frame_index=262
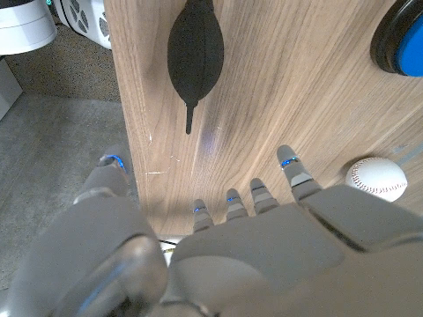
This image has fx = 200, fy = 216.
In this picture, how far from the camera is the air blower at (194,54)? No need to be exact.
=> Around 17 cm.
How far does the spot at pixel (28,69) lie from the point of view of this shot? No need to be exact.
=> That's 104 cm.
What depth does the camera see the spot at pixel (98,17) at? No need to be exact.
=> The depth is 64 cm.
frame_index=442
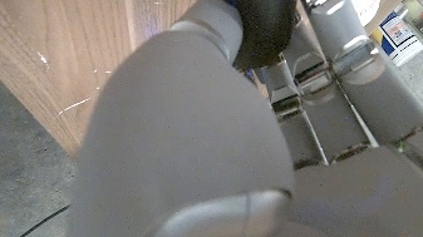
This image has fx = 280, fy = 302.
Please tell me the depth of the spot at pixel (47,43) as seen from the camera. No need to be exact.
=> 24 cm or so.
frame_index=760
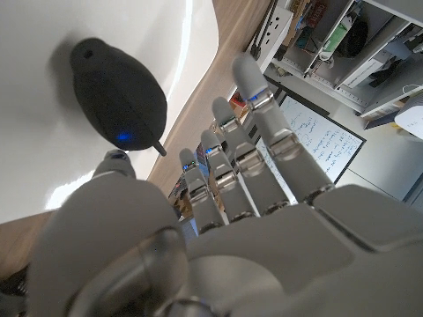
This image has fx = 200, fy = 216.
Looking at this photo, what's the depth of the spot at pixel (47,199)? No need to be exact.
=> About 14 cm from the camera.
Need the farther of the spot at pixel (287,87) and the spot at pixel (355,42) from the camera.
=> The spot at pixel (287,87) is the more distant one.
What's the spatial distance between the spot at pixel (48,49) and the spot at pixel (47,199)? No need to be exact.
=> It comes to 10 cm.
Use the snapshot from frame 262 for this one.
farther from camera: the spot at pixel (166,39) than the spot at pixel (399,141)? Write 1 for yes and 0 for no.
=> 0
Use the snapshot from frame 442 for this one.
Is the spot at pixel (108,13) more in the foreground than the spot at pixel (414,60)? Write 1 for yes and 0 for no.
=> 1
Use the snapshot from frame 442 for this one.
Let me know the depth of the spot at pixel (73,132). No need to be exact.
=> 38 cm, roughly.
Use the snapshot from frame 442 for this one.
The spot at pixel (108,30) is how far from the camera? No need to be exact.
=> It's roughly 25 cm from the lens.
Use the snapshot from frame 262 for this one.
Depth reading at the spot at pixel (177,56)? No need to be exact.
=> Approximately 18 cm.
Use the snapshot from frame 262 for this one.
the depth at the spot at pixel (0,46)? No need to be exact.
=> That's 31 cm.
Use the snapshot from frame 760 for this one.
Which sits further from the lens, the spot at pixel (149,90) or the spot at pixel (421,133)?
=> The spot at pixel (421,133) is further away.
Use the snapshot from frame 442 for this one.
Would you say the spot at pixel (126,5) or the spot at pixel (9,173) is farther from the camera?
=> The spot at pixel (9,173) is deeper.
